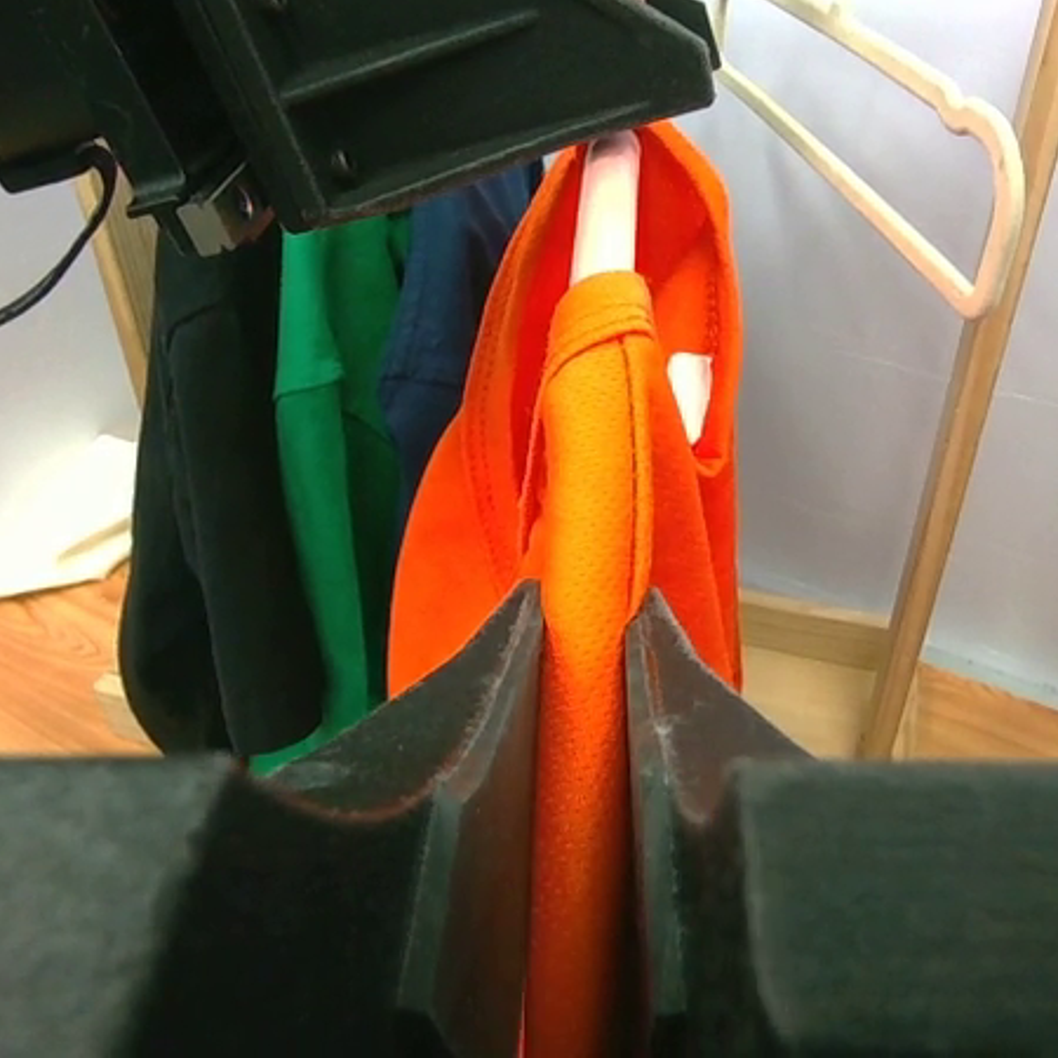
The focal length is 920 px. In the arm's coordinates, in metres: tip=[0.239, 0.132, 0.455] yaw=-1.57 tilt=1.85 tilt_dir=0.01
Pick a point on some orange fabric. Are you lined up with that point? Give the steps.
Orange fabric: at (565, 480)
Where the gripper would land if lowered straight down: (588, 608)
Gap right in the image ~ -0.003 m
Gap up in the image ~ -0.002 m
Image right, in the arm's axes = (cos(yaw), sin(yaw)) = (cos(-1.57), sin(-1.57)) = (0.001, -1.000)
Image up, in the arm's axes = (-sin(yaw), cos(yaw)) = (1.000, 0.001)
Move = gap right * image right + gap up * image up = -0.003 * (0.001, -1.000) + (-0.002) * (1.000, 0.001) = (-0.002, 0.003) m
New position = tip + move = (0.239, 0.132) + (-0.002, 0.003) = (0.237, 0.135) m
Distance to move = sqrt((-0.002)**2 + 0.003**2) = 0.004 m
Lined up (within 0.02 m)? 0.004 < 0.02, so yes
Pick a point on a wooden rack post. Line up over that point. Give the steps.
Wooden rack post: at (1054, 104)
Where the gripper would land if lowered straight down: (588, 608)
Gap right in the image ~ 0.190 m
Gap up in the image ~ 0.302 m
Image right, in the arm's axes = (cos(yaw), sin(yaw)) = (cos(-1.57), sin(-1.57)) = (0.001, -1.000)
Image up, in the arm's axes = (-sin(yaw), cos(yaw)) = (1.000, 0.001)
Move = gap right * image right + gap up * image up = 0.190 * (0.001, -1.000) + 0.302 * (1.000, 0.001) = (0.302, -0.190) m
New position = tip + move = (0.239, 0.132) + (0.302, -0.190) = (0.541, -0.058) m
Distance to move = sqrt(0.302**2 + (-0.190)**2) = 0.357 m
Already lined up (within 0.02 m)? 0.357 >= 0.02, so no
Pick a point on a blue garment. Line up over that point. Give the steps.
Blue garment: at (459, 229)
Where the gripper would land if lowered straight down: (588, 608)
Gap right in the image ~ -0.055 m
Gap up in the image ~ 0.225 m
Image right, in the arm's axes = (cos(yaw), sin(yaw)) = (cos(-1.57), sin(-1.57)) = (0.001, -1.000)
Image up, in the arm's axes = (-sin(yaw), cos(yaw)) = (1.000, 0.001)
Move = gap right * image right + gap up * image up = -0.055 * (0.001, -1.000) + 0.225 * (1.000, 0.001) = (0.225, 0.055) m
New position = tip + move = (0.239, 0.132) + (0.225, 0.055) = (0.464, 0.187) m
Distance to move = sqrt(0.225**2 + 0.055**2) = 0.232 m
Already lined up (within 0.02 m)? 0.232 >= 0.02, so no
